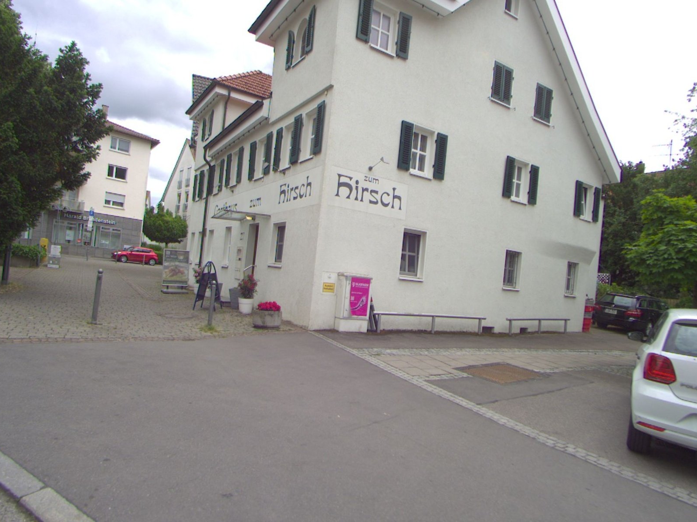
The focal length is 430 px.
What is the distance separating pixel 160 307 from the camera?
36.1 feet

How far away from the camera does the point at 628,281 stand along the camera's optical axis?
26783mm

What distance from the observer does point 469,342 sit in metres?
10.3

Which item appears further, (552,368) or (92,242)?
(92,242)

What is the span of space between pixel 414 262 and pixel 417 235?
69 centimetres

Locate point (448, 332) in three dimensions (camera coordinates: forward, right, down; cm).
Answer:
(1129, 262, 181)

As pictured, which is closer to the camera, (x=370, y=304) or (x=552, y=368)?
(x=552, y=368)

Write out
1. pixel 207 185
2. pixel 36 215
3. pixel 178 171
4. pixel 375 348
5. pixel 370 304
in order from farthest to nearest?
1. pixel 178 171
2. pixel 207 185
3. pixel 36 215
4. pixel 370 304
5. pixel 375 348

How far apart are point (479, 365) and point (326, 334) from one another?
307 centimetres

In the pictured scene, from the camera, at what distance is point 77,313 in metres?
8.07

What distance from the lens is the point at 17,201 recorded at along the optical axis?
8.78 m

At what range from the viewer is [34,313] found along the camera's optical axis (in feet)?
24.1

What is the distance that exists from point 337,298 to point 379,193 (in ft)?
8.51

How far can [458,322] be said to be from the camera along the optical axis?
1150cm

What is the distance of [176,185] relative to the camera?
54822mm

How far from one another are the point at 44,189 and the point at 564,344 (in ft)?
45.7

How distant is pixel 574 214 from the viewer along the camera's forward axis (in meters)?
14.2

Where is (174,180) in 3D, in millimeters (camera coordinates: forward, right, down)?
(55610, -22560, -9988)

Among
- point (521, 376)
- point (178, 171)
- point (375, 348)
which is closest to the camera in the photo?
point (521, 376)

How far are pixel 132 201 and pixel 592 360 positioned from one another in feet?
138

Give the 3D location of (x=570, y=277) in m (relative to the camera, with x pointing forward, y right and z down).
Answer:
(14.81, 7.60, 0.56)

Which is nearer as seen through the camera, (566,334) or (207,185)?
(566,334)

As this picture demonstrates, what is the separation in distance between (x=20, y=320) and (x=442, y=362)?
6.93 m
